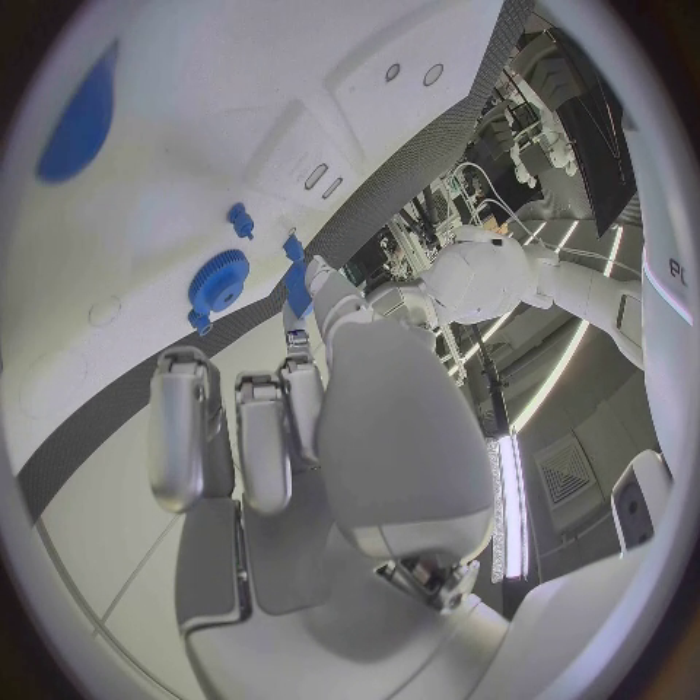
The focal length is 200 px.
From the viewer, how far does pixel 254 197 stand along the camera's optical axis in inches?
4.66

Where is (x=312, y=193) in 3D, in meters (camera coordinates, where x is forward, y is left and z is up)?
(0.164, 0.030, 0.119)

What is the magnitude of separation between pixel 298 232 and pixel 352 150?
10.7 cm

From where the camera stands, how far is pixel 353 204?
287mm

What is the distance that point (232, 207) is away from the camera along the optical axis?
0.110 m

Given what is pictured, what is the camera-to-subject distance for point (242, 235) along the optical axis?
0.401ft

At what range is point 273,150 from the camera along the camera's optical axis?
3.68 inches

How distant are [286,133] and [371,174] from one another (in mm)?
159

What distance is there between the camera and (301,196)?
0.156 m

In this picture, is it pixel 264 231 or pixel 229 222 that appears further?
pixel 264 231

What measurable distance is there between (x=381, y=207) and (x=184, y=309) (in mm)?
413

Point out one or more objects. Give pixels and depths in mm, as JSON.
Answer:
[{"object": "small blue peg", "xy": [239, 219], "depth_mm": 117}, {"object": "gear", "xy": [220, 279], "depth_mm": 148}]

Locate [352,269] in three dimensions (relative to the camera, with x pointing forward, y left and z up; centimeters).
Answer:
(199.4, -7.5, 67.4)

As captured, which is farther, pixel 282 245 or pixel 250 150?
pixel 282 245

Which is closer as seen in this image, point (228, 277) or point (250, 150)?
point (250, 150)

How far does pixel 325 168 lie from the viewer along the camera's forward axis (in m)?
0.143

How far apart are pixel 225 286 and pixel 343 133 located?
141 millimetres

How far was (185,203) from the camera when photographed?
75 millimetres
